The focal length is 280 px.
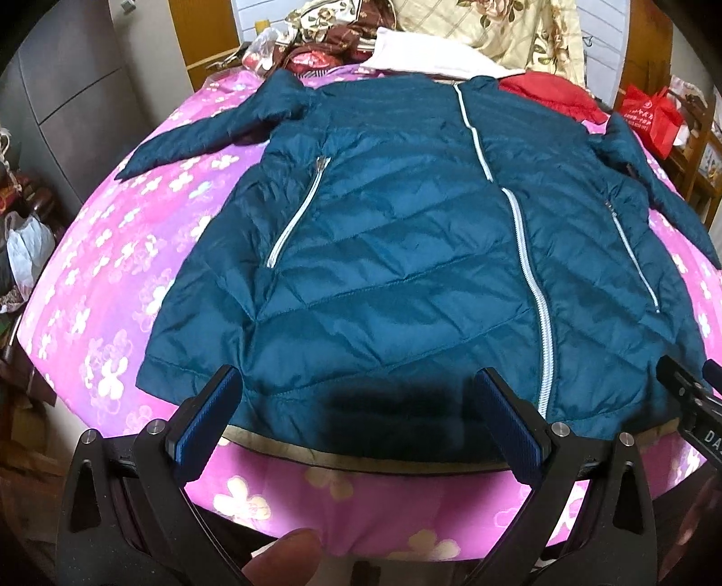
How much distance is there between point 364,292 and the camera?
0.558ft

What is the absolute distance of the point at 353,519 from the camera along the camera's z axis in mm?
123

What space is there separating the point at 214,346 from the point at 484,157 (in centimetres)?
32.5

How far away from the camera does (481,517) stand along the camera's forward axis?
0.117 m

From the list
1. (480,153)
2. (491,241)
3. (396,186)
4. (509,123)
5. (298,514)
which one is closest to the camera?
(298,514)

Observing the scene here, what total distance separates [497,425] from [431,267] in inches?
4.53

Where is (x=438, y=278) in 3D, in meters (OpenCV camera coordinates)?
(0.051, -0.010, 0.171)

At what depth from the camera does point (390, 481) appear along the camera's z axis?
0.135m

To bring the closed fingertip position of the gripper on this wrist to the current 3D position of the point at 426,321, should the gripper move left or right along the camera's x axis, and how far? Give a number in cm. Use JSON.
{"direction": "right", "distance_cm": 3.9}

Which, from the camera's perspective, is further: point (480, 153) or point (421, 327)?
point (480, 153)

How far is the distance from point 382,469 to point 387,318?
86 millimetres

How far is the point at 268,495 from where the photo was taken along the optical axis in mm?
133

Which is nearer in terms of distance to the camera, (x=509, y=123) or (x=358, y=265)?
(x=358, y=265)

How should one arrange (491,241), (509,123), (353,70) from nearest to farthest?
1. (491,241)
2. (509,123)
3. (353,70)

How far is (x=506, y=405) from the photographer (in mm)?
80

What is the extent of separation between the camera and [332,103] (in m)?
0.369

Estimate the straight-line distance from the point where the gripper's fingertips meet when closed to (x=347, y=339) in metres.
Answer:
0.025

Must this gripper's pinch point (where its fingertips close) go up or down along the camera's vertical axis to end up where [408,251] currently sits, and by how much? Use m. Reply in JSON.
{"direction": "up", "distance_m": 0.064}

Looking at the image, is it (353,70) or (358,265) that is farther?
(353,70)

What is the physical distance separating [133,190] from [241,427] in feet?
1.629

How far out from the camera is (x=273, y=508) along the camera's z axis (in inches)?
5.08

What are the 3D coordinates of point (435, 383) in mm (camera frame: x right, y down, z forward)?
(41, 47, 139)

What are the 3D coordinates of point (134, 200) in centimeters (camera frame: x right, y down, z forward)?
(-38.1, -16.2, 34.1)

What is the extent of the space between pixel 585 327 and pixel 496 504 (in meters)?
0.134

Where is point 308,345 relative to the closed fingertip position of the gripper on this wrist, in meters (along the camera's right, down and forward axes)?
(-0.027, -0.007, 0.020)

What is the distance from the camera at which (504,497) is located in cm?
12.2

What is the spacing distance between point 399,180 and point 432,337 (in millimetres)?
140
